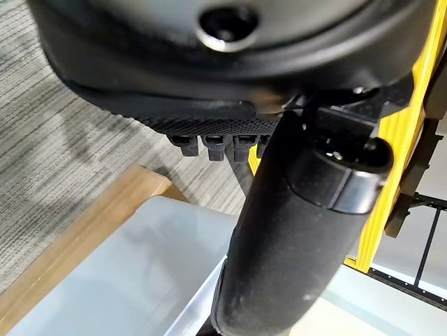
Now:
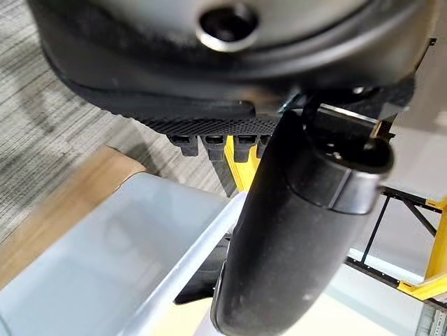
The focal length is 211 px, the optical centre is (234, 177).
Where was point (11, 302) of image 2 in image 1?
[36, 323]
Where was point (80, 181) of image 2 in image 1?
[110, 199]
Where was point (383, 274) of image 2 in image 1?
[442, 299]
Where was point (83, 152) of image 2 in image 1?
[114, 170]
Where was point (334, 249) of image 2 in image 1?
on the gripper
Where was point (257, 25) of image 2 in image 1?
on the gripper
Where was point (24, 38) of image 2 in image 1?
hidden
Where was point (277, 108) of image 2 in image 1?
on the gripper
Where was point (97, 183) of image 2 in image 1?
[126, 199]
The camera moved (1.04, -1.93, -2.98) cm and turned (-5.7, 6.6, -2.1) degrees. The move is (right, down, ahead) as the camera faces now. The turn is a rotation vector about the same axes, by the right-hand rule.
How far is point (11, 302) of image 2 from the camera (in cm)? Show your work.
Match in image 1: (36, 323)
Lens distortion: too large to triangulate
Depth by eye ≈ 36.3 cm
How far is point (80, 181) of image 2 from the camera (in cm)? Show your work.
Match in image 1: (110, 199)
Lens distortion: small
With the camera's turn undone = (110, 199) rotated by (5.7, -6.6, 2.1) degrees = (75, 173)
Disparity in y = 173 - 181 = -8 px, too small to triangulate
Depth by eye ≈ 52.6 cm
